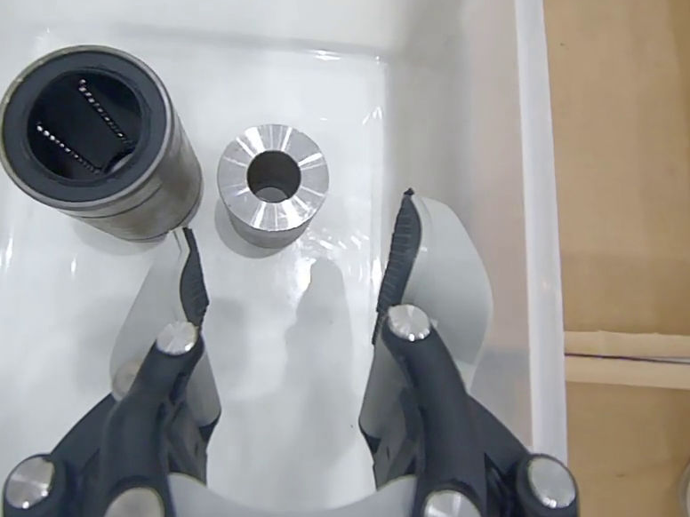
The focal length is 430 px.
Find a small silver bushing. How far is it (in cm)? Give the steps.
Pixel: (274, 179)
Opposite edges: (224, 150), (314, 215)
Span in the image = sqrt((314 - 224)^2 + (215 - 150)^2) = 111 px
Physical span ≈ 3.9 cm
Depth = focal length * physical span / span in the image = 430 * 3.9 / 111 = 15.1 cm
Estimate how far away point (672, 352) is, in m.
0.134
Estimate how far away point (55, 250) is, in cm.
18.4
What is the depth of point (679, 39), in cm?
23.6
